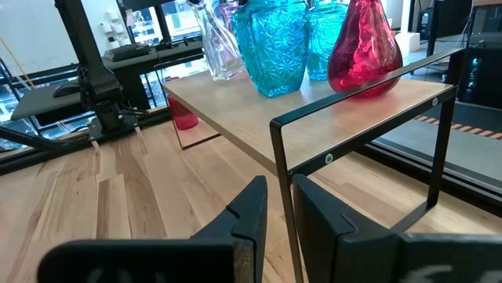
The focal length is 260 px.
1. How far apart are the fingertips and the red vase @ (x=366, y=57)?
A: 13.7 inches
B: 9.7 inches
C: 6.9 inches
C
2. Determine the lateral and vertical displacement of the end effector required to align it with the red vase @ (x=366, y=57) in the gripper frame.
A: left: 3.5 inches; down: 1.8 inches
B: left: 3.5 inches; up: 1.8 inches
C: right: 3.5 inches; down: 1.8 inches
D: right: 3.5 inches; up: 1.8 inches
D
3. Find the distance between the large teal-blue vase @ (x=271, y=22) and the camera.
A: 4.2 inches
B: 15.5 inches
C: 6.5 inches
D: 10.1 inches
D
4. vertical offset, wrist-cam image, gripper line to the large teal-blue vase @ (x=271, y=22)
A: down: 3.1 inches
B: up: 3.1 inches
B
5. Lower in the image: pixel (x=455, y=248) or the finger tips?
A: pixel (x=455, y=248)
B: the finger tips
A
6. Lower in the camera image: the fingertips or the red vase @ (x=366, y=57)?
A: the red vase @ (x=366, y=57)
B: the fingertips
B
